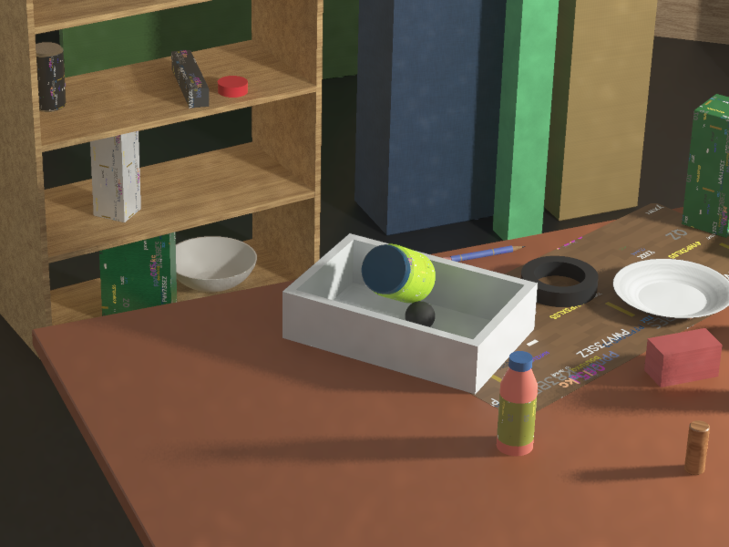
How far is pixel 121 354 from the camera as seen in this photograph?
281.8 centimetres

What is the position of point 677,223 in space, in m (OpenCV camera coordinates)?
(0.493, -0.078, 3.200)

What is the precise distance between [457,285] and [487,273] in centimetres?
5.2

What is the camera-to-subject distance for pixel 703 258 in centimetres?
310.1

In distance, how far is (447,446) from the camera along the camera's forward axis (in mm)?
2636

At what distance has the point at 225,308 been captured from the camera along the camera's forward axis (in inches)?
115.56

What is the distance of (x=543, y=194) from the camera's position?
452.4 centimetres

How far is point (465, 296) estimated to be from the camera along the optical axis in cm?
291.9

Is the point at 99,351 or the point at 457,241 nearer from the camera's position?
the point at 99,351

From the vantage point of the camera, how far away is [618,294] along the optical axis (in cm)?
295.0

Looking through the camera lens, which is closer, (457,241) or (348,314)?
(348,314)

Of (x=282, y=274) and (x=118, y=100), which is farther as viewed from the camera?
(x=282, y=274)

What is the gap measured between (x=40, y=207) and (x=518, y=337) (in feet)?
4.376

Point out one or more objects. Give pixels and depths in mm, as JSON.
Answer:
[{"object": "cylinder", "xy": [696, 448], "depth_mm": 2570}]

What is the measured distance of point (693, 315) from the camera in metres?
2.917

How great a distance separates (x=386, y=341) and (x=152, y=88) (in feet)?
4.697

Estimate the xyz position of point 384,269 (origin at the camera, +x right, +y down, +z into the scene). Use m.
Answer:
(0.027, -0.006, 2.803)

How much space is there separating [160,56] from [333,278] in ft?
7.500
